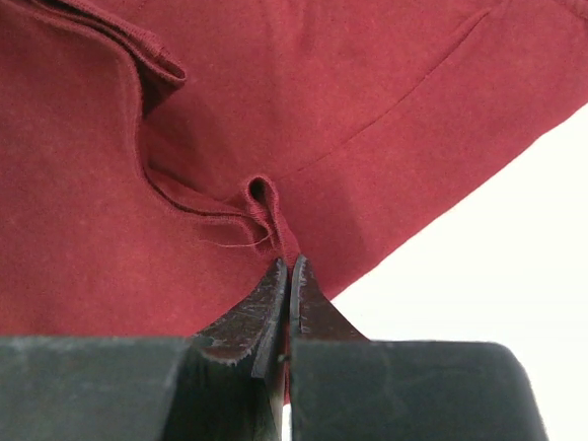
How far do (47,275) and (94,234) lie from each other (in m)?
0.032

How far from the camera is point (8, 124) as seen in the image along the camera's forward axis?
196mm

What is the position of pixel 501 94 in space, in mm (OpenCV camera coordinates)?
(117, -71, 219)

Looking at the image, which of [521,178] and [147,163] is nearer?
[147,163]

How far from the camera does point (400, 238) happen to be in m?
0.231

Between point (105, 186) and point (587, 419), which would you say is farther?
point (587, 419)

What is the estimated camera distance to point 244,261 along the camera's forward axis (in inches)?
8.34

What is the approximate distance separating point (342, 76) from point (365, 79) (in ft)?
0.042

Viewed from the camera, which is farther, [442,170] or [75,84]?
[442,170]

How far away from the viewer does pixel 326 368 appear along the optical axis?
0.032 meters

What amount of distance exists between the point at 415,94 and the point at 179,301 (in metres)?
0.168

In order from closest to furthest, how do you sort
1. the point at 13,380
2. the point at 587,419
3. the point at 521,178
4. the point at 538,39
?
the point at 13,380, the point at 538,39, the point at 521,178, the point at 587,419

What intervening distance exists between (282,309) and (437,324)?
0.184 metres

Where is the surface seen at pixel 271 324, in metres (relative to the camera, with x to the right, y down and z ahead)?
(-0.005, 0.023, 0.086)

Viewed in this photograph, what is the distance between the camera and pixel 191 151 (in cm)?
20.7

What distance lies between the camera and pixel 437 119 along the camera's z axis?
219 mm

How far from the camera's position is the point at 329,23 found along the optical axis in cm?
20.4

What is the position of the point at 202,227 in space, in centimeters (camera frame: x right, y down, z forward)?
(-4.7, 0.4, 20.7)

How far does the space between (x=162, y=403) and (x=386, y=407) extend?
0.057 feet

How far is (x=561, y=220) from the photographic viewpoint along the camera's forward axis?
0.248 metres

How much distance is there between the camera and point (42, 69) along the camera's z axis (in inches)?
7.53

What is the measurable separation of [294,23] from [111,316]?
0.588ft

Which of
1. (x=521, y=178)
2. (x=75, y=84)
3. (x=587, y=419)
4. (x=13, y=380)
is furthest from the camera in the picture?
(x=587, y=419)
